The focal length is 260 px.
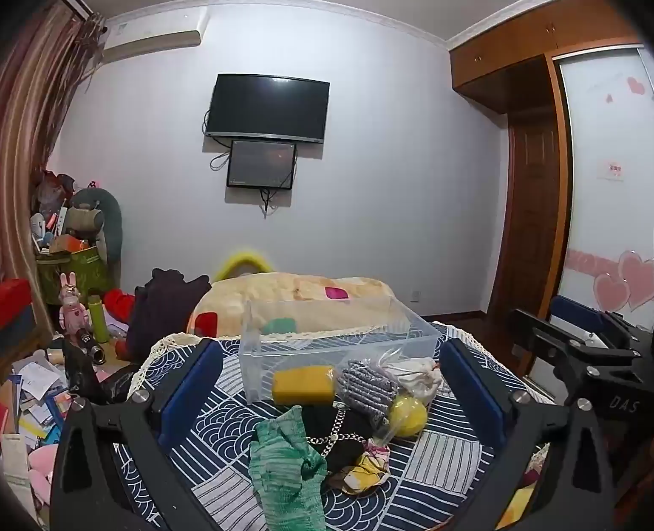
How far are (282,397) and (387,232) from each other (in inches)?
66.08

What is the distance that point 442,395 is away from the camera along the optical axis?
29.1 centimetres

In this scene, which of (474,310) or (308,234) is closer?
(308,234)

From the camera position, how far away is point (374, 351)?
29.3cm

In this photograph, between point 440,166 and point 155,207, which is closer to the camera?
point 155,207

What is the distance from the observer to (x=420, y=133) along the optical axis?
1.685 meters

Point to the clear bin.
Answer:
(421, 332)

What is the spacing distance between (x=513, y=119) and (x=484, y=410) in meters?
2.736

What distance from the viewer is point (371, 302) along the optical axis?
1.488ft

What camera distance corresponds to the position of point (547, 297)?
102.1 centimetres

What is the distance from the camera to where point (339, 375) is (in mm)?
255

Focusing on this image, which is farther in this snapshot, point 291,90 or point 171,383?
point 291,90

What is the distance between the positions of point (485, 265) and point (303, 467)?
251.6cm

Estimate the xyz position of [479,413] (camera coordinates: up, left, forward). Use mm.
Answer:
(-54, -56, 72)

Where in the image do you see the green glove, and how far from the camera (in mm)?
(289, 472), 131 mm

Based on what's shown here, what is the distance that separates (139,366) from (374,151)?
5.717 feet

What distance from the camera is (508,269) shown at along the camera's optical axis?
6.327 feet

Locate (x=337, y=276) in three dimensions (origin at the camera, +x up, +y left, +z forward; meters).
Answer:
(-0.073, -0.070, 1.796)

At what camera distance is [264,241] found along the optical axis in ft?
5.294
